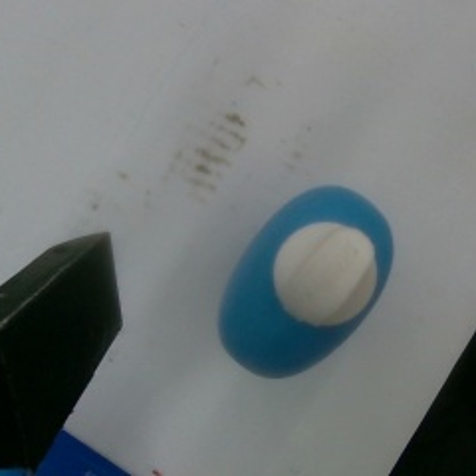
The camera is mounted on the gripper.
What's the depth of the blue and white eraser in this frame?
That's 13.0 centimeters.
